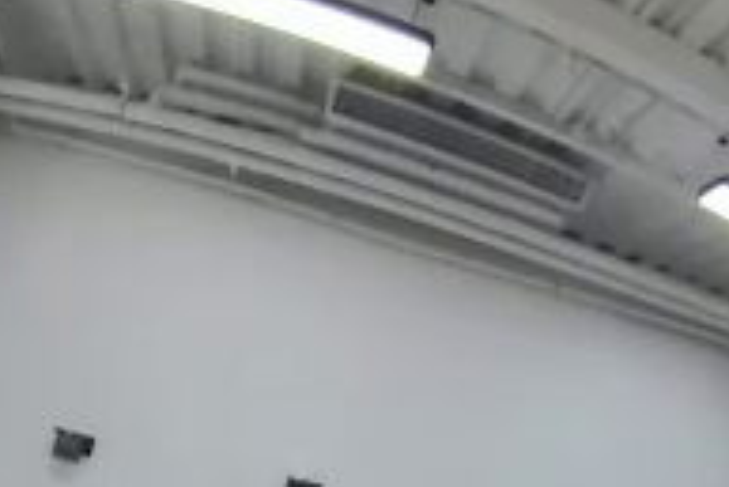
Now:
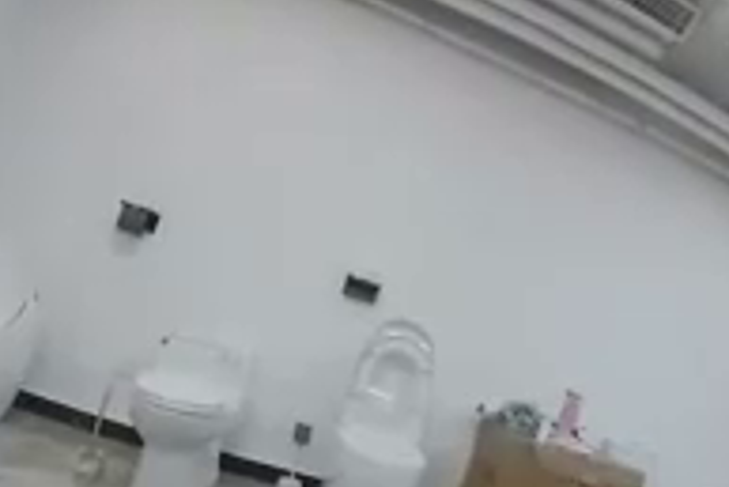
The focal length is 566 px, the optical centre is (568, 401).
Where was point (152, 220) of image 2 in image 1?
[88, 445]
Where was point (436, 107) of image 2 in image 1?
[354, 299]
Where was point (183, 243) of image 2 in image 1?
[122, 463]
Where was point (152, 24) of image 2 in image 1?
[68, 243]
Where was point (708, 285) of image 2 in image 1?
[642, 424]
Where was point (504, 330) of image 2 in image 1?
out of view
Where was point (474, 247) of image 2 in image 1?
[409, 431]
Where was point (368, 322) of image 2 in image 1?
out of view
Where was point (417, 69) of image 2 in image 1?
[331, 264]
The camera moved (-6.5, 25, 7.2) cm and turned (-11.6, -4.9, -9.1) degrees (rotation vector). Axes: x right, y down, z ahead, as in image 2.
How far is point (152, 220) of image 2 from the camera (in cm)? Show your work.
Match in image 1: (88, 445)
Lens distortion: too large to triangulate
Depth by eye ~ 219.7 cm
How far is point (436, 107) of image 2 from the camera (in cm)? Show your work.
Match in image 1: (354, 299)
Lens distortion: too large to triangulate
Depth by eye ~ 265.0 cm
